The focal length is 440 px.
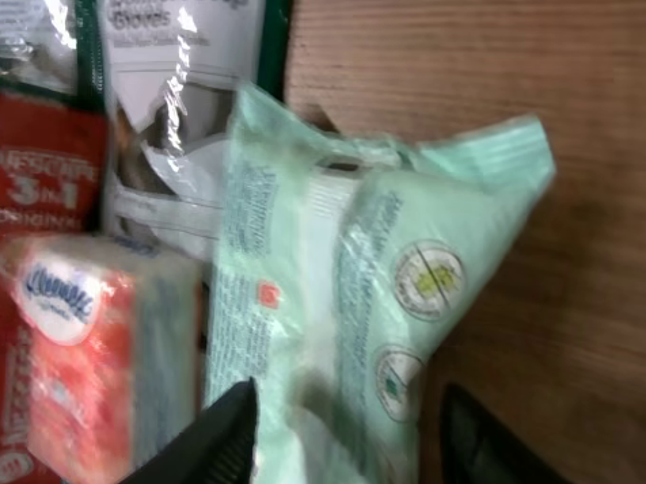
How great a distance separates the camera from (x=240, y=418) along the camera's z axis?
0.082m

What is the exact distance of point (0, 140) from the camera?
0.137 metres

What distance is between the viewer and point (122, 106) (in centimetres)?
14.5

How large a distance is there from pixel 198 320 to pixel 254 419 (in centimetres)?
5.1

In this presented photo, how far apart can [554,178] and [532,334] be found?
3.8 centimetres

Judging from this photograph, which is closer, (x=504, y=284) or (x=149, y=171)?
(x=504, y=284)

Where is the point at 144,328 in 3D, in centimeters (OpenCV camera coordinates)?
(-4.8, 2.3, 12.2)

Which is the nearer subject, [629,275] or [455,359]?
[629,275]

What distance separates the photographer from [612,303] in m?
0.095

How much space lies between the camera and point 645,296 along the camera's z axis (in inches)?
3.60

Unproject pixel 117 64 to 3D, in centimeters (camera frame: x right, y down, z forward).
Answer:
(-6.6, -5.7, 14.5)

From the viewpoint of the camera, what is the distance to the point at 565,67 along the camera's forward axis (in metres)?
0.095

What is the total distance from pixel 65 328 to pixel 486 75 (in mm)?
130

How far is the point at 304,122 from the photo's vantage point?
0.423 feet

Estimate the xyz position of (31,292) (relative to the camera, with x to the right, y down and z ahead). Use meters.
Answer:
(-0.084, 0.015, 0.132)

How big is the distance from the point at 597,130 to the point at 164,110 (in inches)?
4.62

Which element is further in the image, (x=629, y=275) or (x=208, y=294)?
(x=208, y=294)

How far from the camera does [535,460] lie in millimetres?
60

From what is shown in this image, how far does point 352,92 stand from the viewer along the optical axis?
0.121 m

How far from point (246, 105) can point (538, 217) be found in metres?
0.080

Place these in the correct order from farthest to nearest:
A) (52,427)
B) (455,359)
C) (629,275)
(52,427)
(455,359)
(629,275)

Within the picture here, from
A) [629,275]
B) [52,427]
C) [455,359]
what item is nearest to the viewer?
[629,275]

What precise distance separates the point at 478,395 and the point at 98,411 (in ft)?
0.338
